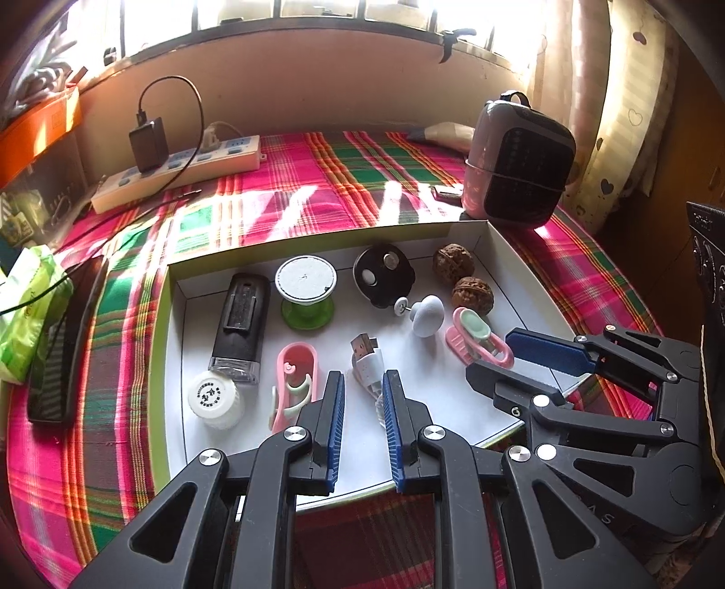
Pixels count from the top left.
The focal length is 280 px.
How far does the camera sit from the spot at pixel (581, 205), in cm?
That's 64.4cm.

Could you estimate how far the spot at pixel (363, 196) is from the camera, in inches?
Looks like 10.5in.

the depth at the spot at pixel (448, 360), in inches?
Maybe 6.5in.

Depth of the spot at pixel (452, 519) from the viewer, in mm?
Somewhere near 46mm.

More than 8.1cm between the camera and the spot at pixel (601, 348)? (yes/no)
Yes.

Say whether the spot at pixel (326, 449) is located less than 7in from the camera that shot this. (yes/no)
Yes.

